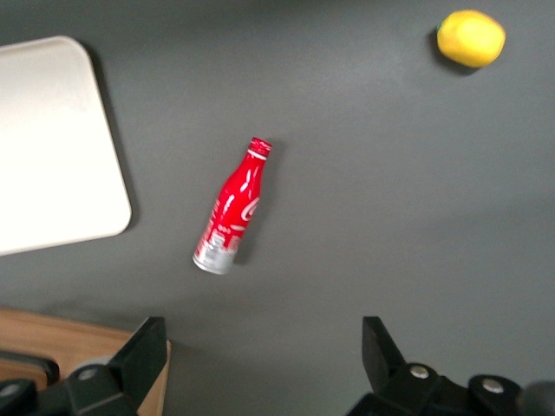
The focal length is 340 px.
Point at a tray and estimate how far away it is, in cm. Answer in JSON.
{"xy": [52, 147], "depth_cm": 45.5}
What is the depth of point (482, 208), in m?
0.476
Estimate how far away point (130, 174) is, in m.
0.466
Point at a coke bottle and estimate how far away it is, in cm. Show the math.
Pixel: (233, 211)
Edge pixels: (206, 270), (263, 140)
Apparent size = sqrt((263 - 206)^2 + (270 - 140)^2) = 142 px
True size ≈ 18.7 cm
Distance from the camera = focal length * true size / apparent size = 340 * 18.7 / 142 = 44.8 cm
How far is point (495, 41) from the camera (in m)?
0.395
